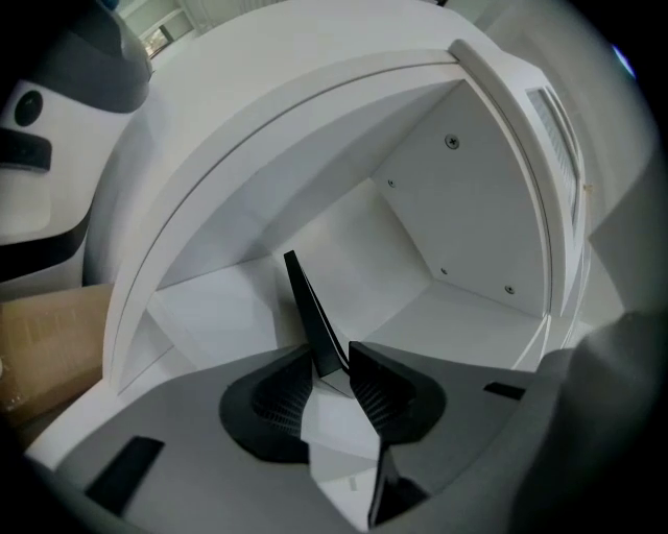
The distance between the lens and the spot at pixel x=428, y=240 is 0.241 m.
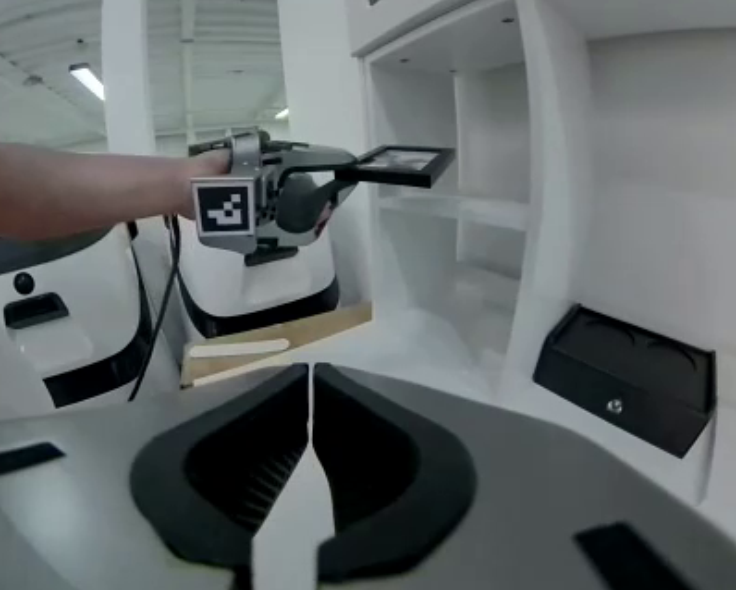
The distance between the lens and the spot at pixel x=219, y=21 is 1.468 m.
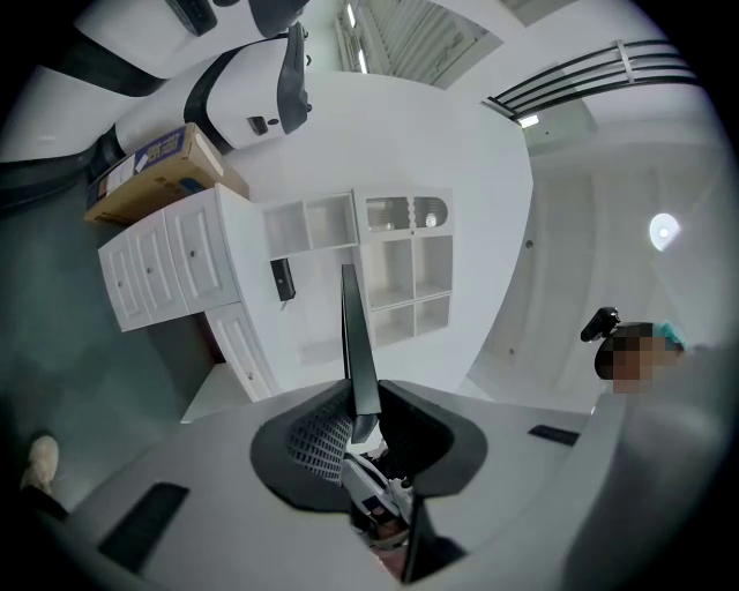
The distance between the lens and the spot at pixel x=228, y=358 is 0.540 m.
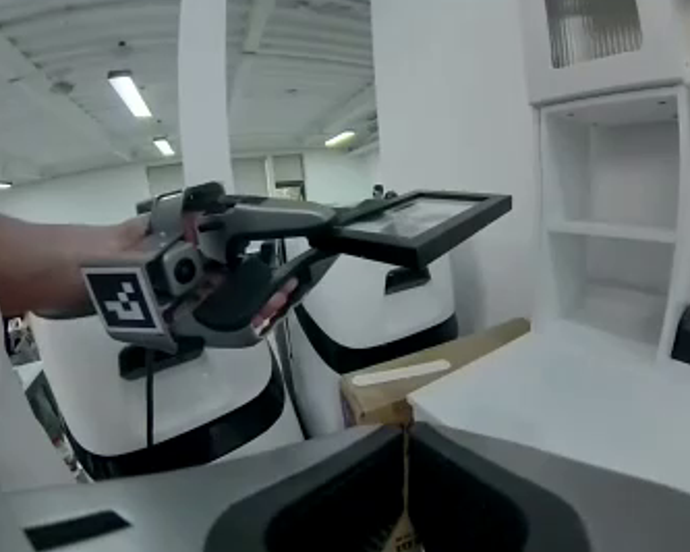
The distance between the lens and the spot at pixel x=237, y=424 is 0.693 m.
